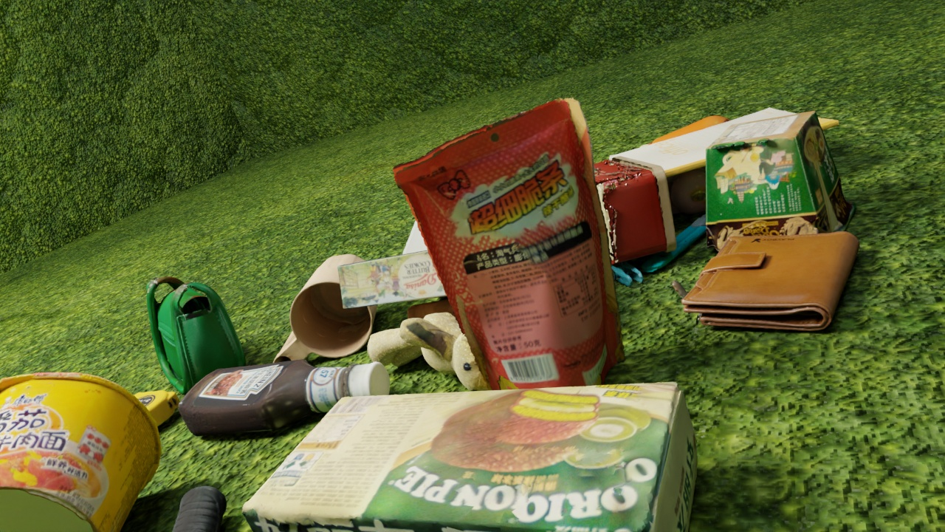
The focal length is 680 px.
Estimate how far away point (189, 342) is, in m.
0.708
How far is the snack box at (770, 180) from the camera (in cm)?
63.1
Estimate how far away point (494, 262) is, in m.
0.433
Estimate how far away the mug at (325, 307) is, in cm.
73.4
